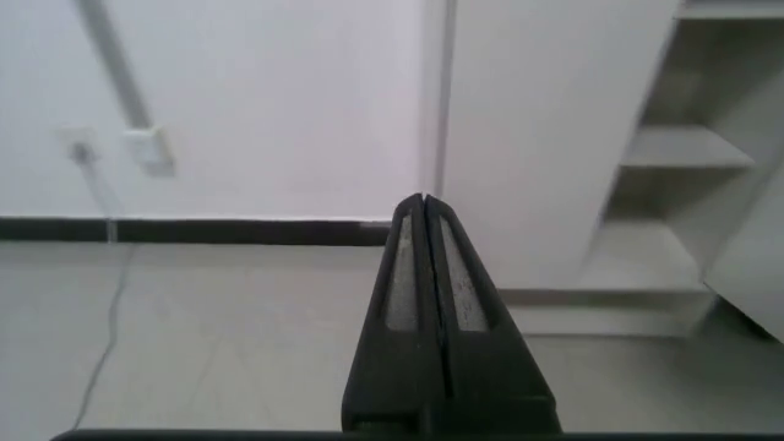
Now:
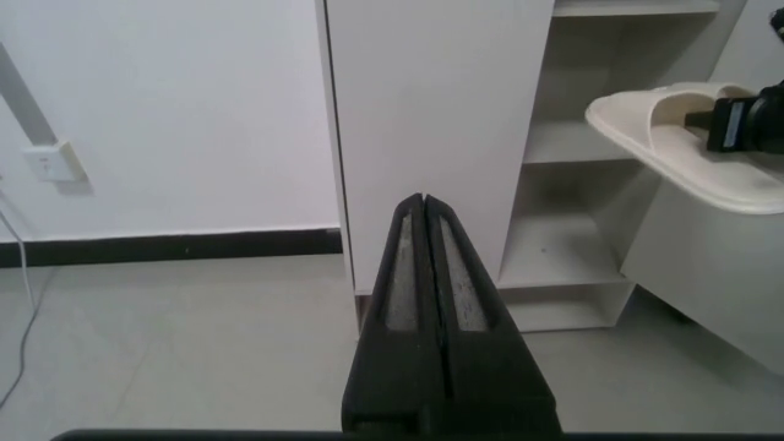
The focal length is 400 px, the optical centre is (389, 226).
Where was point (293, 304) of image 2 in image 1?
[362, 293]
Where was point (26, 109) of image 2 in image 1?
[130, 95]
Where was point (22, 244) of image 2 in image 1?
[109, 221]
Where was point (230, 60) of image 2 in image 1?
[323, 54]
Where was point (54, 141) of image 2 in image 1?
[149, 126]
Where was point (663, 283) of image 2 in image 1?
[753, 296]
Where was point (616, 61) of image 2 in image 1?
[712, 67]
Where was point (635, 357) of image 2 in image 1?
[709, 369]
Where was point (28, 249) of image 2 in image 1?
[116, 226]
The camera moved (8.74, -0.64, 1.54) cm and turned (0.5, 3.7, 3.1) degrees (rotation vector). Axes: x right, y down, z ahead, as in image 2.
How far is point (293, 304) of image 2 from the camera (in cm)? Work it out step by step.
Match in image 1: (362, 293)
Lens distortion: small
Without the rotation = (362, 293) rotated by (-0.5, -3.7, -3.1) degrees = (340, 299)
Shift in x = 340 − 293 = 47 px
Pixels from centre = 340 − 389 = -49 px
Depth = (focal length × move right − pixels from centre × move ahead) / shift = (400 × 8.74 − (-49) × 1.54) / 47 = (3496 − (-75.46)) / 47 = 3571.46 / 47 = 76.0 cm
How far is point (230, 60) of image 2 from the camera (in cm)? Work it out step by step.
Match in image 1: (323, 54)
Lens distortion: small
Without the rotation = (323, 54) rotated by (-0.5, -3.7, -3.1) degrees = (287, 60)
Shift in x = 287 − 230 = 57 px
Pixels from centre = 287 − 389 = -102 px
Depth = (focal length × move right − pixels from centre × move ahead) / shift = (400 × 8.74 − (-102) × 1.54) / 57 = (3496 − (-157.08)) / 57 = 3653.08 / 57 = 64.1 cm
